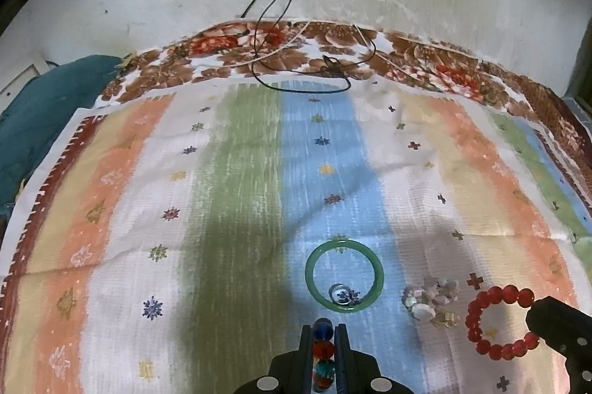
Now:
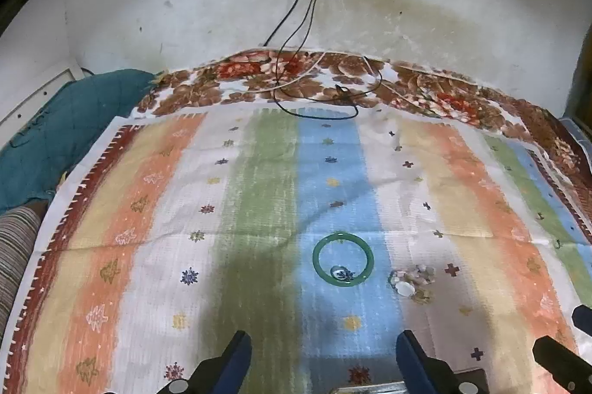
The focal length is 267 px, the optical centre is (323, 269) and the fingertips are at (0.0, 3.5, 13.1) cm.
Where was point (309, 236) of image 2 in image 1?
[300, 245]
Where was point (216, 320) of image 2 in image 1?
[189, 370]
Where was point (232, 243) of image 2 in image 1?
[201, 262]
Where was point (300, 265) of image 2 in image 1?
[291, 287]
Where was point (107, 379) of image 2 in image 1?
out of view
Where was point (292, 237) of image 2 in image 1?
[278, 248]
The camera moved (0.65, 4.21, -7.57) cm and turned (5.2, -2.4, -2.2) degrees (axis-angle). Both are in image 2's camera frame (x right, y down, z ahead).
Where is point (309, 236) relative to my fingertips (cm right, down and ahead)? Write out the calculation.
Match in image 1: (300, 245)
Lens distortion: small
Corrected for the turn = (300, 245) rotated by (-5.2, 2.4, 2.2) degrees = (312, 269)
Parallax in y = 269 - 236 = 33 px
Pixels from centre = 269 - 269 = 0 px
Depth = (focal length * move down - pixels from centre * move ahead) / parallax = (267 * 4.21 - 0 * (-7.57)) / 33 = (1124.07 - 0) / 33 = 1124.07 / 33 = 34.1 cm
Right of the camera = (x - centre x) * depth / focal length = (309 - 323) * 34.1 / 267 = -1.8 cm
Down from the camera = (y - centre y) * depth / focal length = (236 - 269) * 34.1 / 267 = -4.2 cm
Offset = (right, down, depth) - fingertips = (-1.8, -4.2, 34.1) - (0.0, 3.5, 13.1) = (-1.8, -7.7, 21.0) cm
Between the fingers? no
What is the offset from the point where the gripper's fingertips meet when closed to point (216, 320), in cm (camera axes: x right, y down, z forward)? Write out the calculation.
Match in image 1: (189, 370)
Lens distortion: too large to triangulate
Depth by eye: about 26.3 cm
Right of the camera: about -11.3 cm
Down from the camera: about 5.5 cm
Offset = (right, down, depth) - fingertips = (-11.3, 5.5, 26.3) - (0.0, 3.5, 13.1) = (-11.3, 2.0, 13.2) cm
Between the fingers? no
